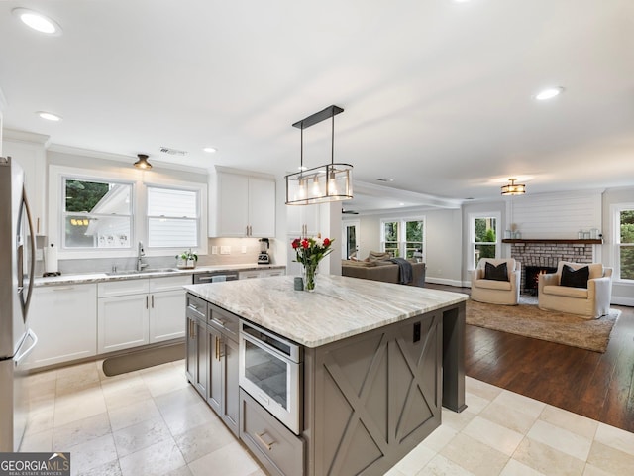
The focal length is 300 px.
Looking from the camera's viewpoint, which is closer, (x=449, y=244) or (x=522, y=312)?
(x=522, y=312)

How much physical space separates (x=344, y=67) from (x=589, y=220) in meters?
7.33

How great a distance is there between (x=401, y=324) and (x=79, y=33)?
240 cm

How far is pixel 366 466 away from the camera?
5.57 feet

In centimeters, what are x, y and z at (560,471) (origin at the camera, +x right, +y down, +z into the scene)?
(144, 138, 179)

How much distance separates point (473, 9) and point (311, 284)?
206 cm

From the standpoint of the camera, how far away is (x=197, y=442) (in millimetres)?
2029

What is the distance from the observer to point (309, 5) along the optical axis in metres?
1.38

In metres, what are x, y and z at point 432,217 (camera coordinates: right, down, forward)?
(3.43, -0.60, 8.99)

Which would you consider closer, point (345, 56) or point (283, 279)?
point (345, 56)

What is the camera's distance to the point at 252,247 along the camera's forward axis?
205 inches

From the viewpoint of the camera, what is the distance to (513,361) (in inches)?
133

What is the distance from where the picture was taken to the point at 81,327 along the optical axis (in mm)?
3248

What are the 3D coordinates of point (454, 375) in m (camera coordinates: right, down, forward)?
(1.07, 1.07, 2.36)

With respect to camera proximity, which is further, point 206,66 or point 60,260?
point 60,260

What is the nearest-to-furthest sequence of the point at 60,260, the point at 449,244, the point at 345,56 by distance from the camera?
the point at 345,56, the point at 60,260, the point at 449,244

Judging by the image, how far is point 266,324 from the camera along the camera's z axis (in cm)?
164

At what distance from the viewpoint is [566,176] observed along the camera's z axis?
493 cm

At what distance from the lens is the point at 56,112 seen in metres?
2.57

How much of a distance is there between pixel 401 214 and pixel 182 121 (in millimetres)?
7917

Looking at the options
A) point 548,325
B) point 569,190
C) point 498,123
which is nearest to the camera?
point 498,123

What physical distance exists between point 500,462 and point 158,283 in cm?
371

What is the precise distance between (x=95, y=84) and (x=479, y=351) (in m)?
4.55
